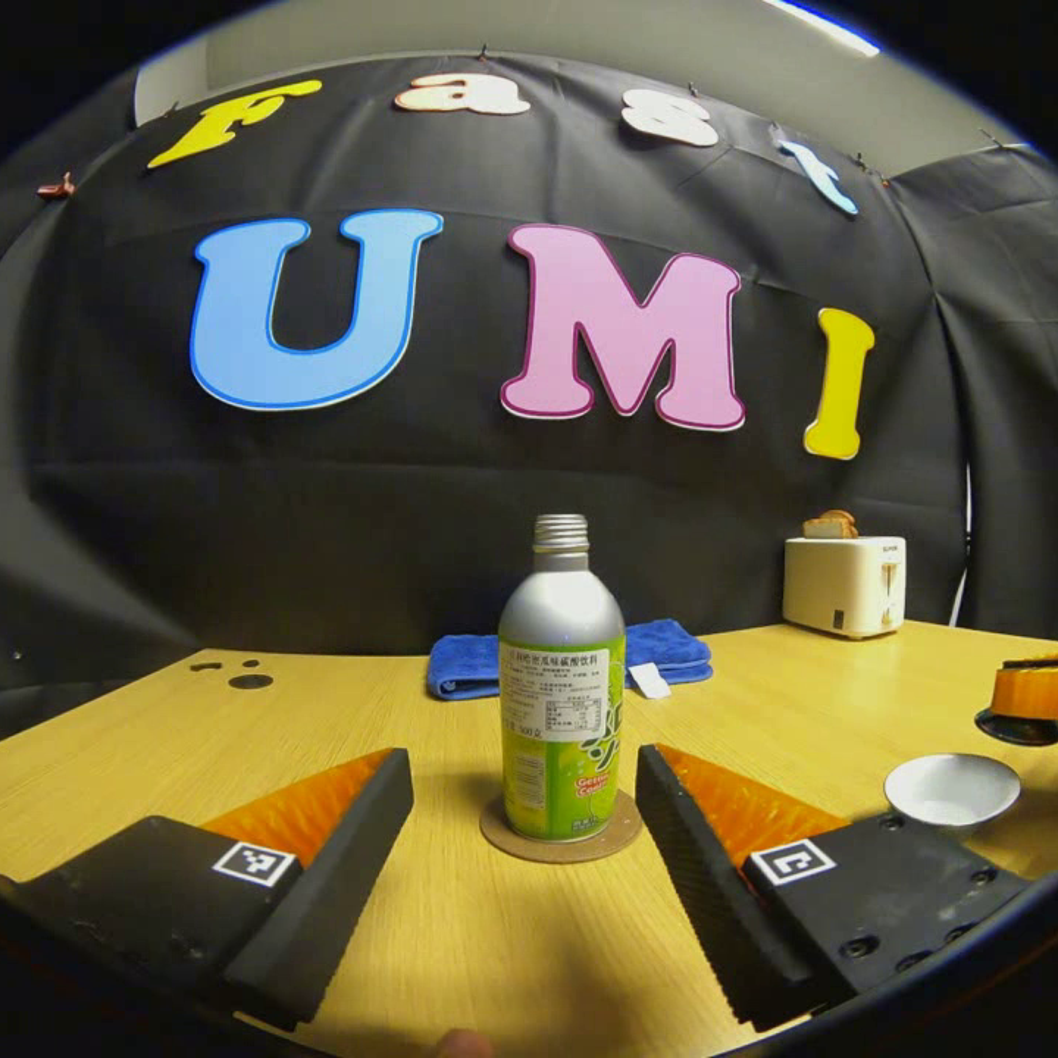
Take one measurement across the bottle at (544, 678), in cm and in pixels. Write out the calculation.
Real size ~ 5.9 cm
Edges: (500, 678), (623, 678)
Apparent size = 623 - 500 = 123 px
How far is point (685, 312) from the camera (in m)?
0.551
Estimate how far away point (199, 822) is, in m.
0.193
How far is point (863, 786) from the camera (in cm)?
21.4
